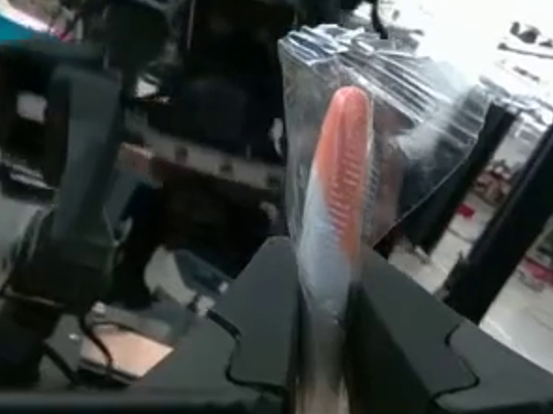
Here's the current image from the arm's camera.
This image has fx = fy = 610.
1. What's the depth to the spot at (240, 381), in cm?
6 cm
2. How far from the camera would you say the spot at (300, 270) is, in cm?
9 cm
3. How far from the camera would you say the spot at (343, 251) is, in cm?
9 cm
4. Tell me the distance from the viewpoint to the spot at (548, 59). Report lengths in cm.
496 cm
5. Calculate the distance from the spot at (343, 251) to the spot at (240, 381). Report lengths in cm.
3 cm
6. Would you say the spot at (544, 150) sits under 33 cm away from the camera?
no
